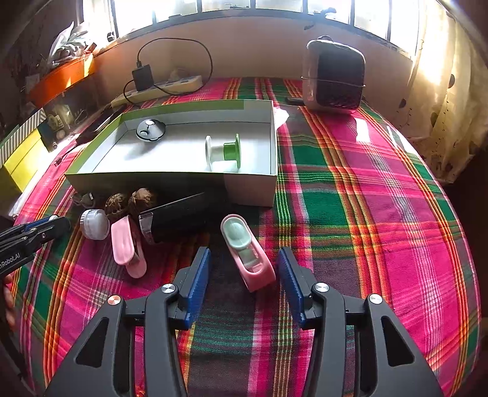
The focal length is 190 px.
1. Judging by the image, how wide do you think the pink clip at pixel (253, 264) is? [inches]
~0.7 in.
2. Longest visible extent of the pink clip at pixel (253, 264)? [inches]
~2.0 in.
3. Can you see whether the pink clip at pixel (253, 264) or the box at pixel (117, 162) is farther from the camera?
The box.
